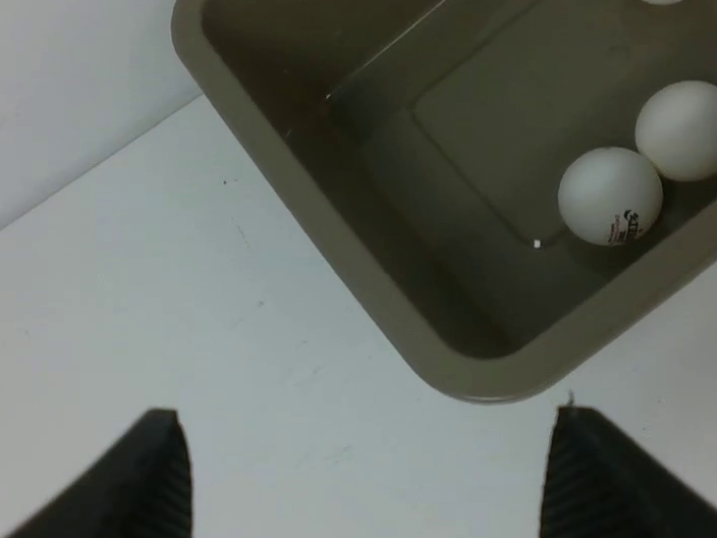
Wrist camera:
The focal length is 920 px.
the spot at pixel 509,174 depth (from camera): 40 centimeters
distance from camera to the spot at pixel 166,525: 10 centimeters
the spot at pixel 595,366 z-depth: 37 centimeters
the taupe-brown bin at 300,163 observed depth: 32 centimeters
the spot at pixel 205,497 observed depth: 40 centimeters
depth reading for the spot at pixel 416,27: 44 centimeters
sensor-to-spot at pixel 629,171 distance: 36 centimeters
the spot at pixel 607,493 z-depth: 10 centimeters
